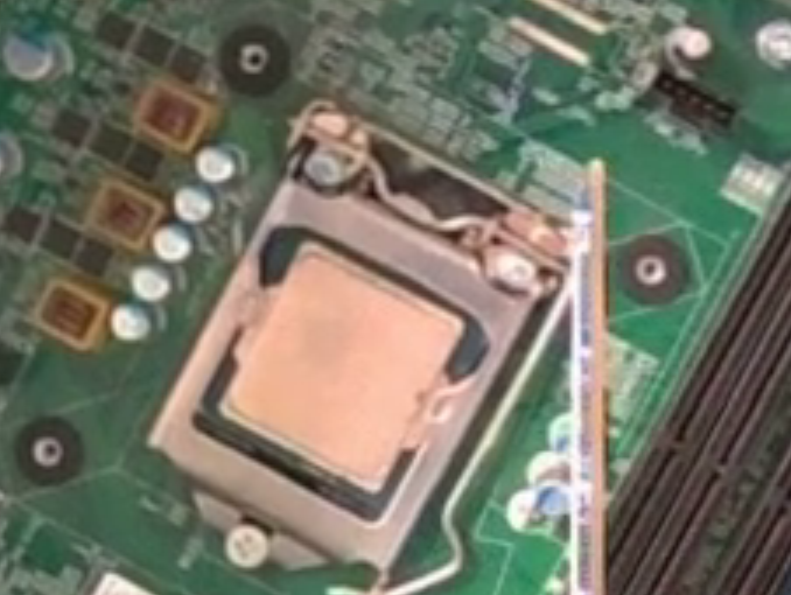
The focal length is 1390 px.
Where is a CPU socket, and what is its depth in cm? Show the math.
Location: (351, 372)
Edge pixels: (269, 531), (449, 171)
Size in the image = √((449 - 269)² + (531 - 171)²) = 402 px
Real size ≈ 6.7 cm
Distance from the camera = focal length · real size / size in the image = 1390 · 6.7 / 402 = 23.2 cm
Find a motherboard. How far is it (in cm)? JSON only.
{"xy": [33, 558], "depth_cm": 23.5}
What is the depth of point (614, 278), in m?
0.23
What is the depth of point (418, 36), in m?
0.23
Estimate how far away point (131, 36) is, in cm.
23.2
